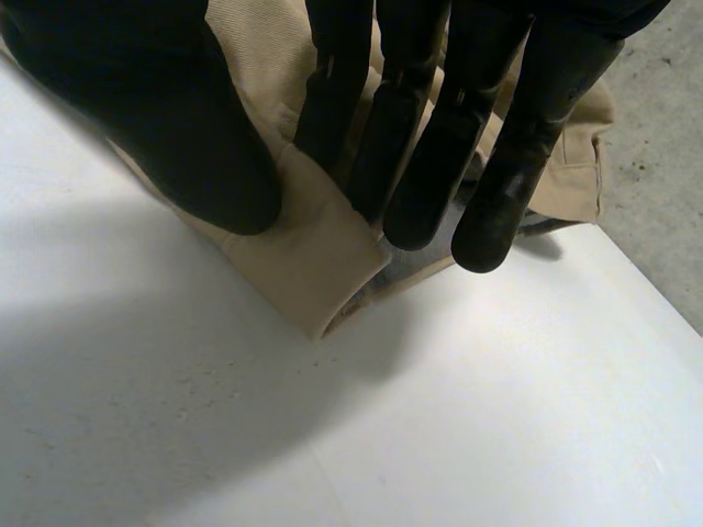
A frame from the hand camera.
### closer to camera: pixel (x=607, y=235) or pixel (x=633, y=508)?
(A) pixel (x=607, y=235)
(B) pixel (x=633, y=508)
B

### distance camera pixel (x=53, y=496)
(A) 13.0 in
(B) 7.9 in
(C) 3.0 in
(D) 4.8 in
C

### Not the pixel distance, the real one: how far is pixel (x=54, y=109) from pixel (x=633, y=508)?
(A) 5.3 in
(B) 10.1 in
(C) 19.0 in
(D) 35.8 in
B

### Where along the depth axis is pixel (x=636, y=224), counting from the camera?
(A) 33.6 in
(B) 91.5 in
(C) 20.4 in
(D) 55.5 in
C

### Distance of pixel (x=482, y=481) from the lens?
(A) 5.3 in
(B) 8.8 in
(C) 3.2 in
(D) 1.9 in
A

